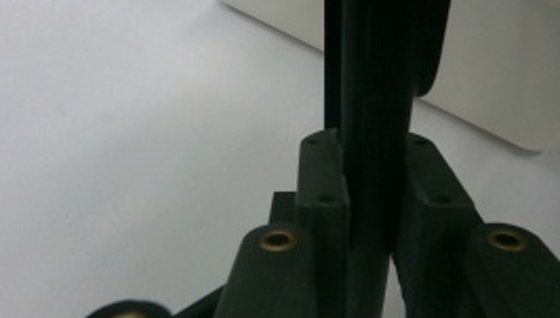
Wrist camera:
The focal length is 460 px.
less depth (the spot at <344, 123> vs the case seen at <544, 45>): The spot at <344, 123>
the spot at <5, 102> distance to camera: 279 millimetres
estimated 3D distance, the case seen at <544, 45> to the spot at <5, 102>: 295 millimetres
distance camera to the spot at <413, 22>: 67 millimetres
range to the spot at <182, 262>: 210 millimetres
